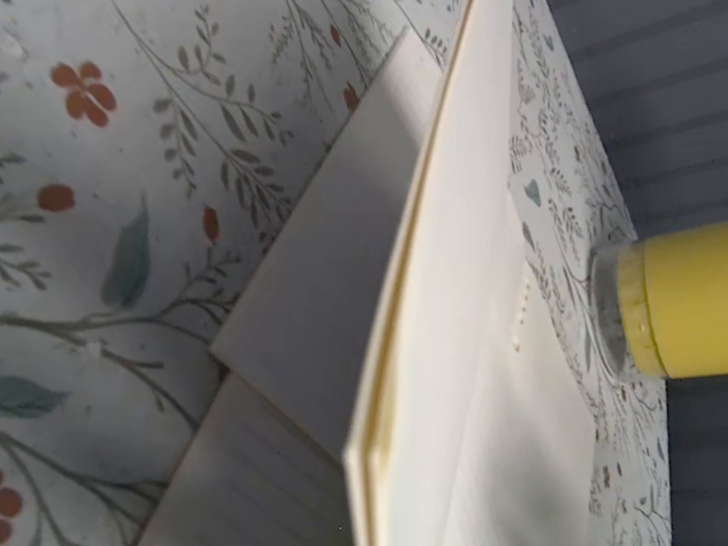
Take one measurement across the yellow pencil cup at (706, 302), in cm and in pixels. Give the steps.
Physical size ≈ 10.4 cm
Opposite edges: (693, 230), (719, 373)
Size in the image = √((719 - 693)² + (373 - 230)²) = 145 px
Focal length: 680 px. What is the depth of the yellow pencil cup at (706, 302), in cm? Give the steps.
Depth = focal length × physical size / size in the image = 680 × 10.4 / 145 = 48.8 cm
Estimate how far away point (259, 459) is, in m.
0.203
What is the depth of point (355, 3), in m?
0.298
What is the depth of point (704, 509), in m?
0.727
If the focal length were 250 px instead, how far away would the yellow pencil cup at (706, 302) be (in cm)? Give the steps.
Depth = focal length × physical size / size in the image = 250 × 10.4 / 145 = 17.9 cm
